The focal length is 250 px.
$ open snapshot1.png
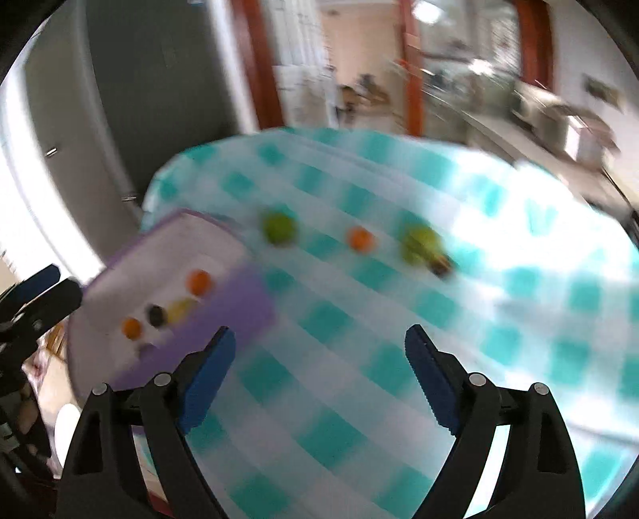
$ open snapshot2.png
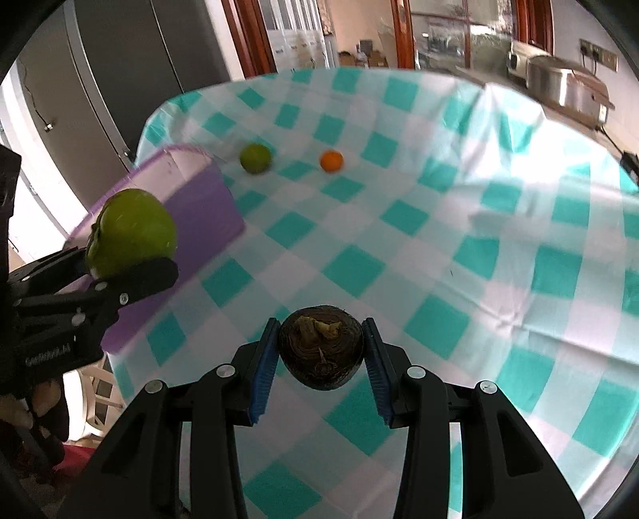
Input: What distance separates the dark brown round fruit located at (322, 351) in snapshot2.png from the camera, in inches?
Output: It's roughly 4.0 inches from the lens.
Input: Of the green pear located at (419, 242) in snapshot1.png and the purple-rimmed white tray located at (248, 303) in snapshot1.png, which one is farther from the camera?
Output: The green pear, it's more distant.
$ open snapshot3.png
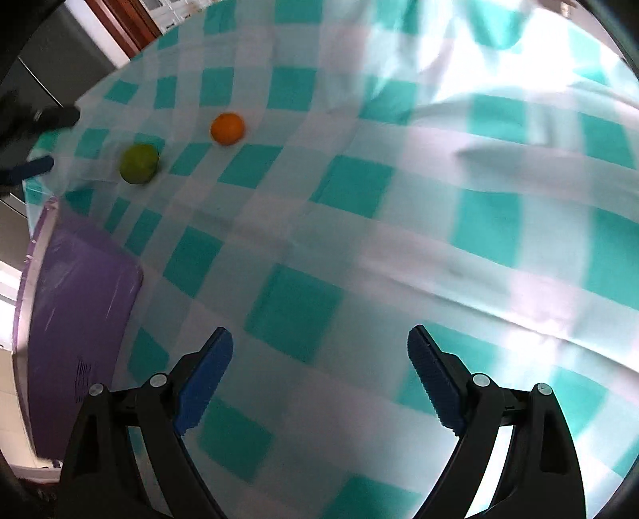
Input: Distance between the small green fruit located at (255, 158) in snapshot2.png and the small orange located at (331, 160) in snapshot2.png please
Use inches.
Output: Around 5.8 inches, point to point.
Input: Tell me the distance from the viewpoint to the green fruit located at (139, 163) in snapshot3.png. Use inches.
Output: It's about 9.9 inches away.
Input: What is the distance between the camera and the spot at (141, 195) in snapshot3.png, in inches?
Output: About 10.8 inches from the camera.
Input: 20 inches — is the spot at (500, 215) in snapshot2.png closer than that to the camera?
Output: yes
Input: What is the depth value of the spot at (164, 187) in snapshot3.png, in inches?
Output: 10.3 inches from the camera.
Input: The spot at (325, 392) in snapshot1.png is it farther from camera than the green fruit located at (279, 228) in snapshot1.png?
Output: no
